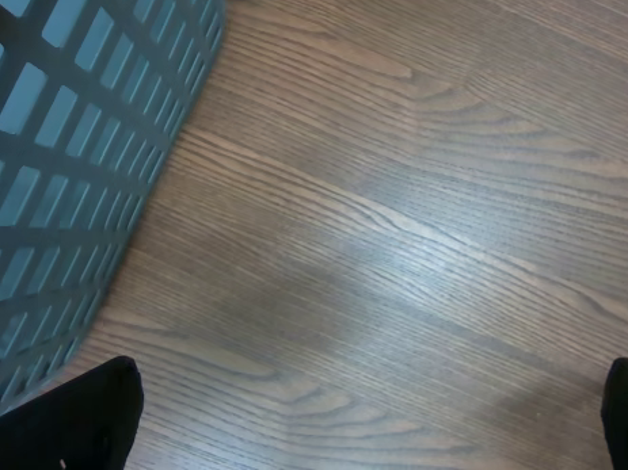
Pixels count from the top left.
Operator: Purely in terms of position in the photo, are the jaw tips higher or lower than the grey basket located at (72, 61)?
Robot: The jaw tips are lower in the photo.
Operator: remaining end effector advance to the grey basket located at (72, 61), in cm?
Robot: About 11.8 cm along the axis.
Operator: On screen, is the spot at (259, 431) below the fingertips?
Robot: Yes.
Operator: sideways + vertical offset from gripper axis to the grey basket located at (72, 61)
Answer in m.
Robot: Move 0.119 m to the left and 0.055 m up.
